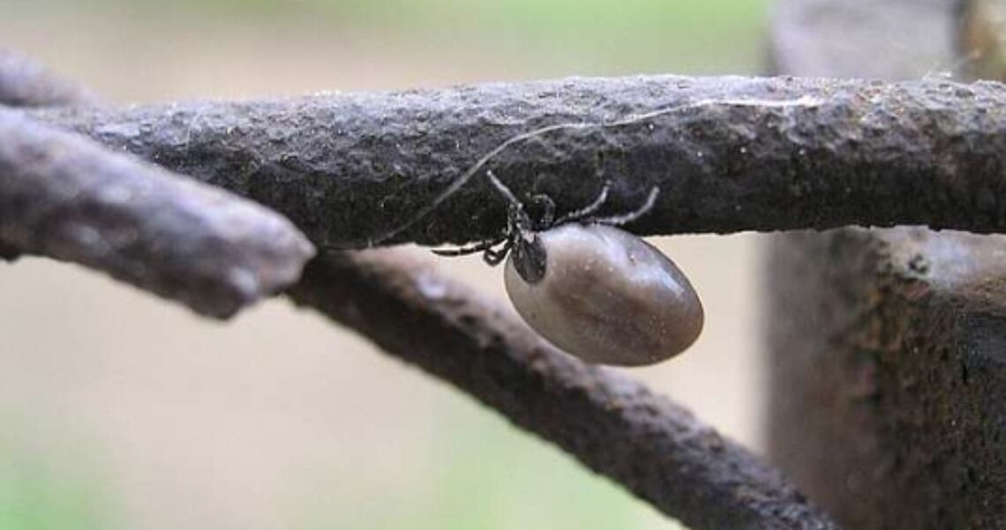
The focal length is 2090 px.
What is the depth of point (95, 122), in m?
0.07
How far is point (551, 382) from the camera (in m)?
0.08
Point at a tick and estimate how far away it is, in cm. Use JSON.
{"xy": [594, 284], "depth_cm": 8.3}
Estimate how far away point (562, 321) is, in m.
0.08
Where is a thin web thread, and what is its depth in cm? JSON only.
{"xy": [565, 128], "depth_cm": 6.9}
